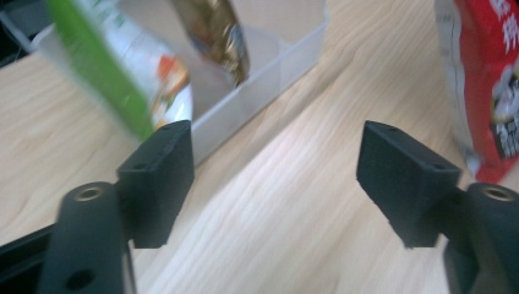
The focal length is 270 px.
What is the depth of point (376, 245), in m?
0.177
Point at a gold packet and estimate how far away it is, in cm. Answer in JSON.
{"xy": [208, 16], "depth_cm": 20.4}
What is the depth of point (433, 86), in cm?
26.7
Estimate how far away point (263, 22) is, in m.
0.335
